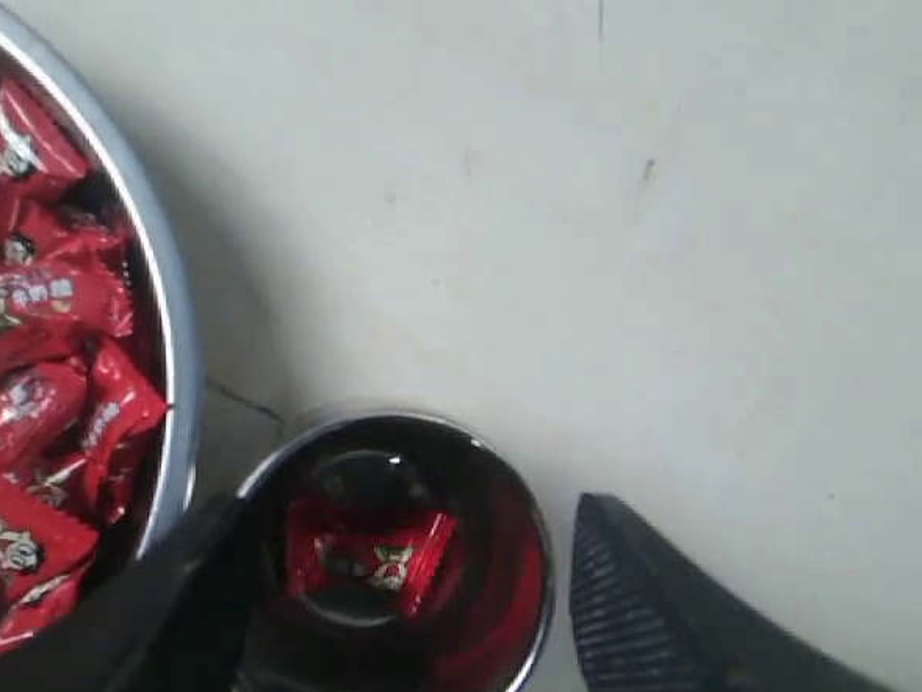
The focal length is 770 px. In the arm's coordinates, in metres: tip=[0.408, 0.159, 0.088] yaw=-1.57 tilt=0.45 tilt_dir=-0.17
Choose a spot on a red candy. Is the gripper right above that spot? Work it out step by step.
Red candy: pixel (22, 155)
Where the gripper would land: (381, 487)
Error right in the picture ≈ -0.095 m
Error up in the picture ≈ 0.085 m
Picture right, in the arm's axes = (cos(yaw), sin(yaw)) = (cos(-1.57), sin(-1.57)) = (0.001, -1.000)
Picture up, in the arm's axes = (-sin(yaw), cos(yaw)) = (1.000, 0.001)
Move = error right * picture right + error up * picture up = -0.095 * (0.001, -1.000) + 0.085 * (1.000, 0.001) = (0.085, 0.095) m
Target = tip + move = (0.408, 0.159) + (0.085, 0.095) = (0.493, 0.254) m
Length of the move = sqrt(0.085^2 + 0.095^2) = 0.127 m
Lined up (within 0.02 m)? 0.127 >= 0.02, so no
